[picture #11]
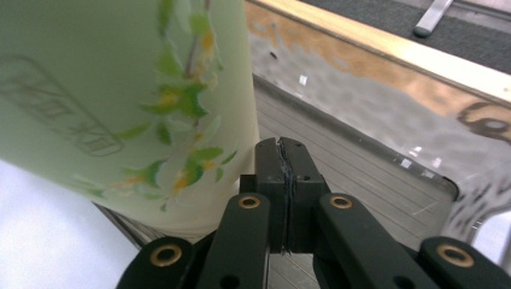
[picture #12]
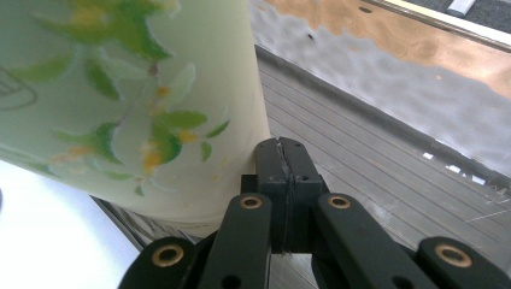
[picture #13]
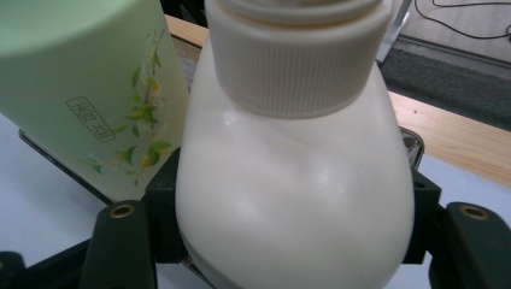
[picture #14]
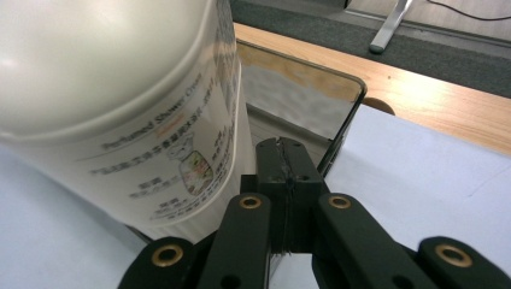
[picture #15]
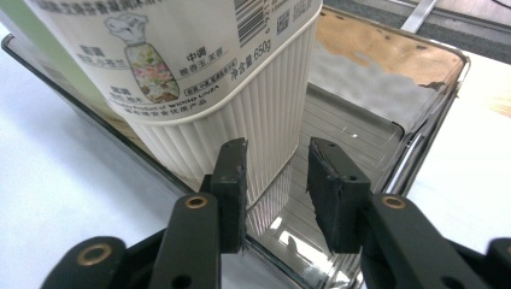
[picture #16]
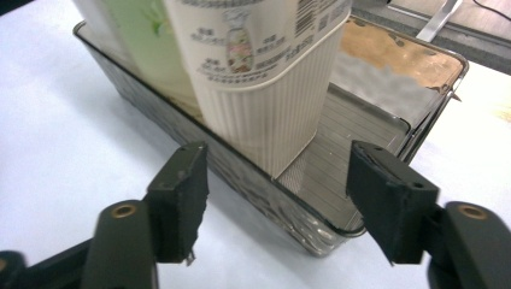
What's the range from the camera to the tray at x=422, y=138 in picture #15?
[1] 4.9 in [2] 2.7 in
1
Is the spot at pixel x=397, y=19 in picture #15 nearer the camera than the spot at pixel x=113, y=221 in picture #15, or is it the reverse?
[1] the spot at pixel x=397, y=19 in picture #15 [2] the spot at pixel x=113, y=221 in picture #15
2
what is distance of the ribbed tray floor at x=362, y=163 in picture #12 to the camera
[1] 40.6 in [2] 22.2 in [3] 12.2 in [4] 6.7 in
4
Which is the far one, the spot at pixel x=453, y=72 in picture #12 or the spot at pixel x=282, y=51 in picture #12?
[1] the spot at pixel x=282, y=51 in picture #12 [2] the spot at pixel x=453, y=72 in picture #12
1
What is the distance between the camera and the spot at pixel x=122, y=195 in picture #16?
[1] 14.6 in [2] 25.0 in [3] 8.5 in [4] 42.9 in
3
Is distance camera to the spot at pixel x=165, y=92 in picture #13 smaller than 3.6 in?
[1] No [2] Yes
1
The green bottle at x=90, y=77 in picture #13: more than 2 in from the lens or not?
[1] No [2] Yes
2
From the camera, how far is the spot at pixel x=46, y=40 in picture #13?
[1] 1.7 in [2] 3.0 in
2
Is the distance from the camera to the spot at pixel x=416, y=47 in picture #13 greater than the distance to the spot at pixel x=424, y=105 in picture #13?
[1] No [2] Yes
2
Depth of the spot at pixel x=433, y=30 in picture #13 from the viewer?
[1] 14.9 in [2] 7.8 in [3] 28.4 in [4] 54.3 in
4
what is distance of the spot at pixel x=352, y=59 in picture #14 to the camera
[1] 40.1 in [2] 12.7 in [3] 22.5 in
2
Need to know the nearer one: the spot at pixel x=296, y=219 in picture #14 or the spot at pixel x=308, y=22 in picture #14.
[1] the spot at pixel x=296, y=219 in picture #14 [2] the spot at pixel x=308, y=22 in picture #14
1
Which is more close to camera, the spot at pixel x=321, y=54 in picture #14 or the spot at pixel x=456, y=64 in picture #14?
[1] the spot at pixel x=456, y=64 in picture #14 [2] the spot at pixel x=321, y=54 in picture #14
2
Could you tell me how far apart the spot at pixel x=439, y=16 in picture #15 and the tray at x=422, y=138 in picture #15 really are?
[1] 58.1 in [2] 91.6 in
1
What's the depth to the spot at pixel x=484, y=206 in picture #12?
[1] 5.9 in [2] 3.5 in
1
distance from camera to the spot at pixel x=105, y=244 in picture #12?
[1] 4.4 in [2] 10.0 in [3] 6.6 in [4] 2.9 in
3
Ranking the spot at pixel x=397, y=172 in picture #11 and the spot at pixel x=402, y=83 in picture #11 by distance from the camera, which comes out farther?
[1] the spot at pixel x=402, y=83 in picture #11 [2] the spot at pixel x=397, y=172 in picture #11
2
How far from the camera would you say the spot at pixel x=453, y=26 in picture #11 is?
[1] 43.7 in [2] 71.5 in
1
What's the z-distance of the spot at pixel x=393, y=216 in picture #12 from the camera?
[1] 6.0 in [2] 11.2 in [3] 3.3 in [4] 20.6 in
1
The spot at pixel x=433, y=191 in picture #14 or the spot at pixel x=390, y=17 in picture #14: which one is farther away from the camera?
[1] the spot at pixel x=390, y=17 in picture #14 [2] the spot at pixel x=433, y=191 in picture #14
1
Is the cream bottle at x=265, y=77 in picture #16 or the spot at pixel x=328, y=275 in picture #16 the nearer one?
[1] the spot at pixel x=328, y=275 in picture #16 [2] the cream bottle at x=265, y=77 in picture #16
2
